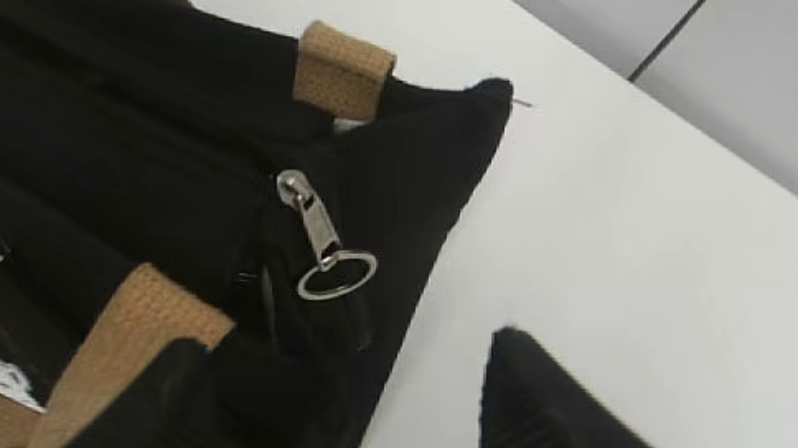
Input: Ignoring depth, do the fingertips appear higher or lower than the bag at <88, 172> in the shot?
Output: Lower
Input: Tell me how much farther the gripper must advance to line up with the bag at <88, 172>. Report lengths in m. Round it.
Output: 0.09 metres
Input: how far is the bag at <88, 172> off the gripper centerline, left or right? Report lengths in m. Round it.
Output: Left by 0.06 metres
